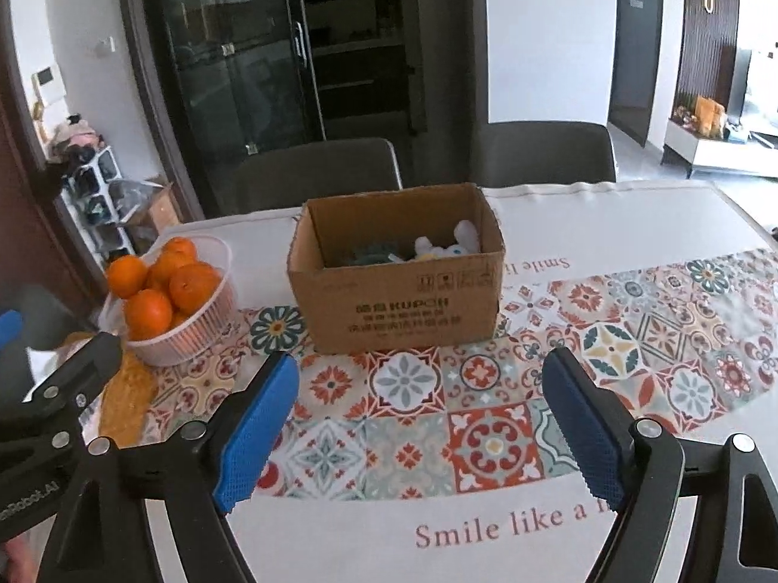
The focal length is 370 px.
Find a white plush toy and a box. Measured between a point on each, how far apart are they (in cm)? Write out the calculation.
White plush toy: pixel (467, 237), depth ≈ 48.9 cm
Box: pixel (399, 303), depth ≈ 40.6 cm
Difference in the image plane ≈ 11.6 cm
Depth difference = 48.9 − 40.6 = 8.3 cm
Straight-line distance = √(difference in the image plane² + depth difference²) = √(11.6² + 8.3²) = 14.3 cm
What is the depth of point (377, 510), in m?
0.306
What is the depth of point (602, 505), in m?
0.279
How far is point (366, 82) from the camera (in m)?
3.034
